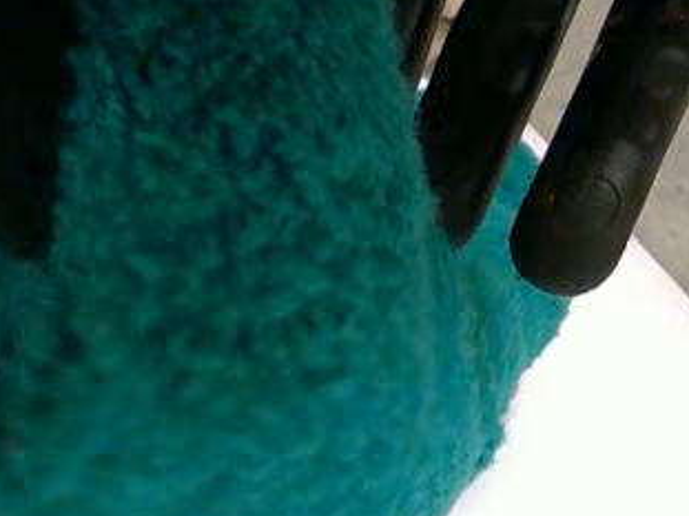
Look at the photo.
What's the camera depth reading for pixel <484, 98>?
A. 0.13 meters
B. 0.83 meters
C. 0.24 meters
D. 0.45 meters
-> A.
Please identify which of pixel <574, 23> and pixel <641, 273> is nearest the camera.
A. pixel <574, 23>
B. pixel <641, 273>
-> B.
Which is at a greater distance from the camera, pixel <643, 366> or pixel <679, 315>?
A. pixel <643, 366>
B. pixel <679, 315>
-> B.
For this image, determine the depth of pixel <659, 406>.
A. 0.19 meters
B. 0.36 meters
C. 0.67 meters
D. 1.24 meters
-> B.
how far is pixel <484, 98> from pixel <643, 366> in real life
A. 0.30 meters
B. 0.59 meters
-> A.
